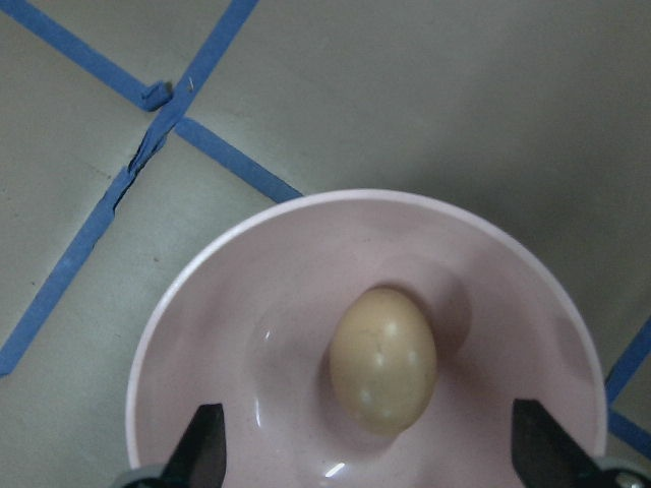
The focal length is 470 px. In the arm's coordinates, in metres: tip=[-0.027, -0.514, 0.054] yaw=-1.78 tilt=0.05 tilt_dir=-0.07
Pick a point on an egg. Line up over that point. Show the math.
Egg: pixel (382, 358)
Where the gripper would land: (361, 395)
Error right in the picture ≈ 0.008 m
Error up in the picture ≈ 0.015 m
Picture right, in the arm's axes = (cos(yaw), sin(yaw)) = (cos(-1.78), sin(-1.78)) = (-0.208, -0.978)
Picture up, in the arm's axes = (-sin(yaw), cos(yaw)) = (0.978, -0.208)
Move = error right × picture right + error up × picture up = 0.008 × (-0.208, -0.978) + 0.015 × (0.978, -0.208) = (0.013, -0.011) m
Target = tip + move = (-0.027, -0.514) + (0.013, -0.011) = (-0.014, -0.525) m
Distance to move = √(0.013² + (-0.011)²) = 0.017 m
Lined up before the move (within 0.02 m)? 0.017 < 0.02, so yes
